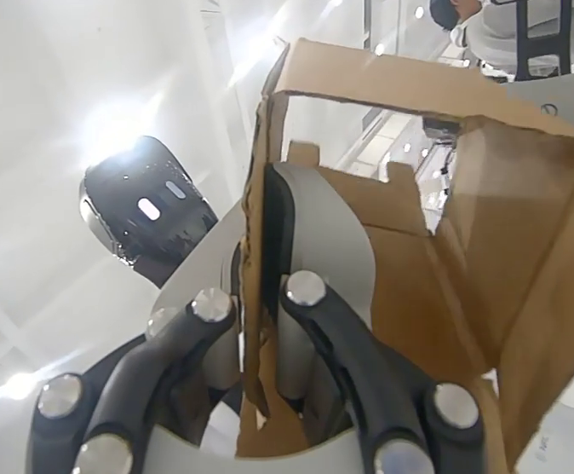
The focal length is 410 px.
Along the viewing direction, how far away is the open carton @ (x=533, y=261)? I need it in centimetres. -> ~12.4 cm
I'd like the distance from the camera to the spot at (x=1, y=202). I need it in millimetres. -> ~3313 mm
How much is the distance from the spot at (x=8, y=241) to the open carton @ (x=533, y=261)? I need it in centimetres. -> ~420.0 cm
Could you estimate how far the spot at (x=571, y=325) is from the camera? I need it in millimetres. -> ~104 mm
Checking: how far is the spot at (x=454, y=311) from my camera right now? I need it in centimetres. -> ~16.0 cm
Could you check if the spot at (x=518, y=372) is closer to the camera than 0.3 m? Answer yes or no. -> yes
